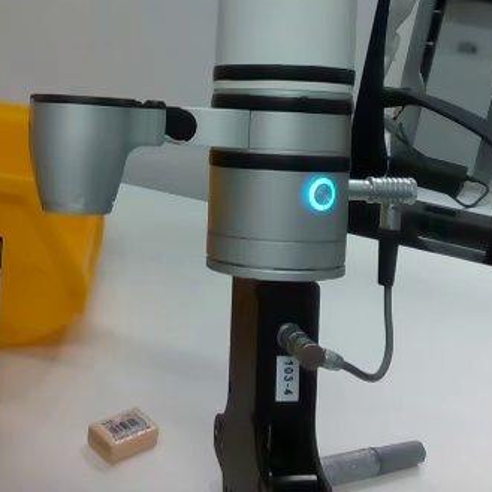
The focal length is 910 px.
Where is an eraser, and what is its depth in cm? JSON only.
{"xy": [123, 435], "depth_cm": 47.7}
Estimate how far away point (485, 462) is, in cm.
51.9
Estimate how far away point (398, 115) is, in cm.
254.1
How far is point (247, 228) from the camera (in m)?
0.365
